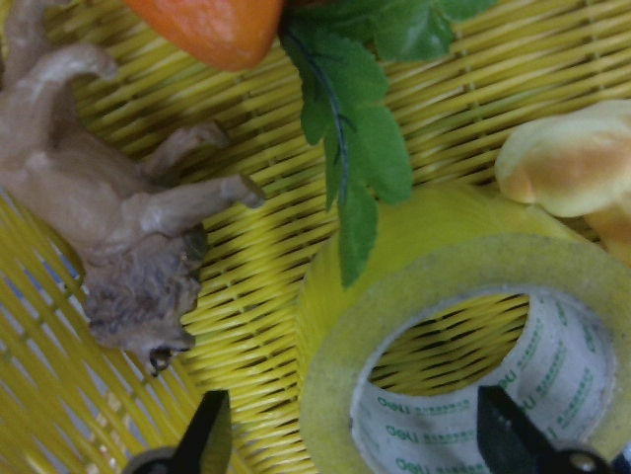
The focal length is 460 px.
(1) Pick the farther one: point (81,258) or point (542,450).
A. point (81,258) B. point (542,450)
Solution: A
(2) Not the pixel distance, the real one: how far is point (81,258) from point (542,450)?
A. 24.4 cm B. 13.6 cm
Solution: B
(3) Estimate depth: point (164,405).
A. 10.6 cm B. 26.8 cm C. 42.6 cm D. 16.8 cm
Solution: D
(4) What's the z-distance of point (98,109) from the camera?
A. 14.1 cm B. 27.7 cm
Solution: A
